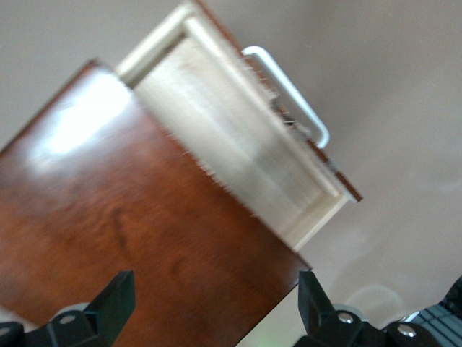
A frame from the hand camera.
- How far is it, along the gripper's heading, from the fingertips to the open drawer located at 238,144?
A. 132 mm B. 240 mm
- B
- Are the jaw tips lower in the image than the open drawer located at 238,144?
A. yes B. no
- A
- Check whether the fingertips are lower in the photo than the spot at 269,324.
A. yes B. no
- B
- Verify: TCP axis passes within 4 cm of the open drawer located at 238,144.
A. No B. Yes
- A
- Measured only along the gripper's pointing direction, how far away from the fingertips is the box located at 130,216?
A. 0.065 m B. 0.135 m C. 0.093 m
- B
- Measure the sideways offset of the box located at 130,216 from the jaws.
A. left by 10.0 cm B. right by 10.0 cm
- A
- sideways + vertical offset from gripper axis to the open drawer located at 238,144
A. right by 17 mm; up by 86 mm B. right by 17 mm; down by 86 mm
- A
